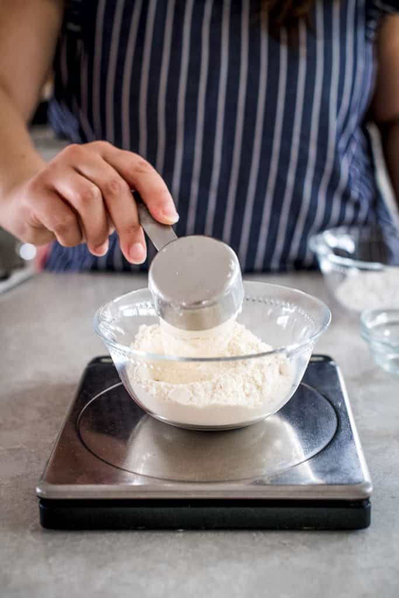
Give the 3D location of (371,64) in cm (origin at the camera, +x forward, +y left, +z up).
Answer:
(121, -31, 43)

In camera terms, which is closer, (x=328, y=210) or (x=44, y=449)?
(x=44, y=449)

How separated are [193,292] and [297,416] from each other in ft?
0.53

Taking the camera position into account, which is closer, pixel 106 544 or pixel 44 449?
pixel 106 544

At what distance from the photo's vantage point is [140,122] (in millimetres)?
1177

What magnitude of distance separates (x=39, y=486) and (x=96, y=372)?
23 cm

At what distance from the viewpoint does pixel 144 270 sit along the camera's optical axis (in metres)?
1.22

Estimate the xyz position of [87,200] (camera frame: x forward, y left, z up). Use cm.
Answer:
(70, 12, 10)

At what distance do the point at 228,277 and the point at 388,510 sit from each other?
24 centimetres

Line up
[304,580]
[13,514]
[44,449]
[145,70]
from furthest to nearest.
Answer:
[145,70] → [44,449] → [13,514] → [304,580]

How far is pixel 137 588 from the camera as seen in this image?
1.50ft

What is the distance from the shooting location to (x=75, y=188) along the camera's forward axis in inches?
27.5

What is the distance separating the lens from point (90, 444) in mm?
592

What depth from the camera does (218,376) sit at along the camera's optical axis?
22.8 inches

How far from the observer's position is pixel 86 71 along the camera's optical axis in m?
1.18

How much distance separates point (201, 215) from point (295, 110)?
25cm

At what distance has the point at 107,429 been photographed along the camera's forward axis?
62 cm

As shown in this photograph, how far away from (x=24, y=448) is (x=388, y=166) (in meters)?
0.98

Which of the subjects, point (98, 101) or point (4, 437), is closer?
point (4, 437)

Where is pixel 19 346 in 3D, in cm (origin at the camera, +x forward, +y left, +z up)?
(92, 25, -7)

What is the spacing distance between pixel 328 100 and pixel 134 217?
2.10 feet

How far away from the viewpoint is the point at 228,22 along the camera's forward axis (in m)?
1.13

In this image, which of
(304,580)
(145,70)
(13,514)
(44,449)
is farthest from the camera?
(145,70)
